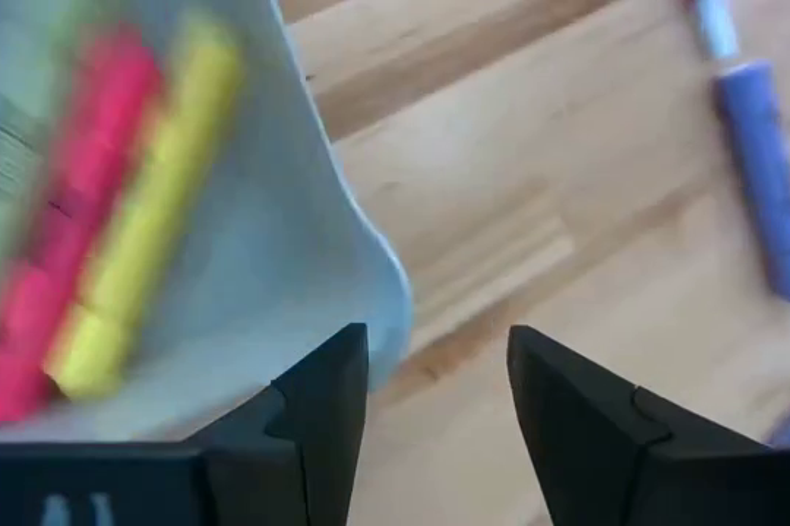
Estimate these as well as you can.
If someone who confuses left with right were asked to point at the object on the right here, which would they point at, the yellow marker at pixel <144, 231> or the red marker at pixel <5, 389>?
the red marker
Hauling the yellow marker at pixel <144, 231> over to the red marker at pixel <5, 389>, which side of the yellow marker at pixel <144, 231> is the trailing side, left or right?
right
Sorting by position in the frame with the highest in the image listed first, which of the red marker at pixel <5, 389> or the yellow marker at pixel <144, 231> comes first?
the yellow marker
